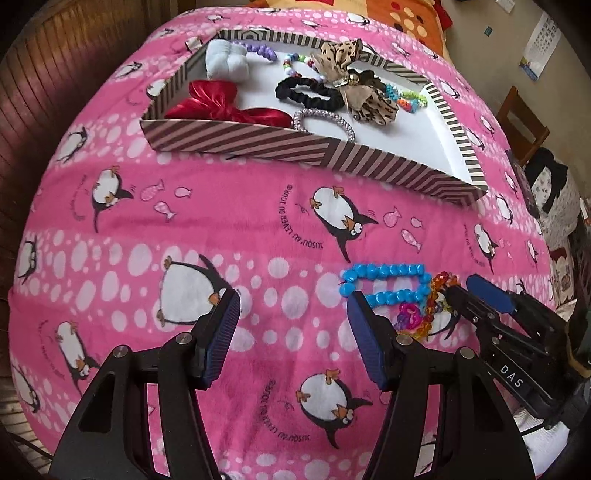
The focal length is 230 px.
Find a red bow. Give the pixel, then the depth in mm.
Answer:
(218,102), 162 mm

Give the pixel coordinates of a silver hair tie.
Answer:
[325,122]

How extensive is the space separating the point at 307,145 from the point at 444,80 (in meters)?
0.457

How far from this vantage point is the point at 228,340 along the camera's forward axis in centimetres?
9.5

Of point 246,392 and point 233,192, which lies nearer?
point 246,392

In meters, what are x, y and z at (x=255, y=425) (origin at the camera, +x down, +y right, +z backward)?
(0.115, -0.023, -0.107)

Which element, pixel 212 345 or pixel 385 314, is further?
pixel 385 314

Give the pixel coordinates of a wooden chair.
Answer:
(525, 126)

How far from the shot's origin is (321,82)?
221 millimetres

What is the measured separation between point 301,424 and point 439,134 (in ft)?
1.160

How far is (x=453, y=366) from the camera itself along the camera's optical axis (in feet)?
0.197

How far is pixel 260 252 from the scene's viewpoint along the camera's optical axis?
14.8 centimetres

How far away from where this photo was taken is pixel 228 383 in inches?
4.53

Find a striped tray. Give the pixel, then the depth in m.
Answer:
(321,151), 0.158 m

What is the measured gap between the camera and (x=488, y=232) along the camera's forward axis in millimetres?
202

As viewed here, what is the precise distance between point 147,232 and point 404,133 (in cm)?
27.3

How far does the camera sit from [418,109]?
0.835 ft

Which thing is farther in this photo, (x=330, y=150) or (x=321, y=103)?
(x=321, y=103)

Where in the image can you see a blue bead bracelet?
(384, 284)

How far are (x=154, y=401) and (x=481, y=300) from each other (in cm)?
24.3

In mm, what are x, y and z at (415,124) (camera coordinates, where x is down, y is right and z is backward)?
(-152, 159, -235)

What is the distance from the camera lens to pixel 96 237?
4.97 inches
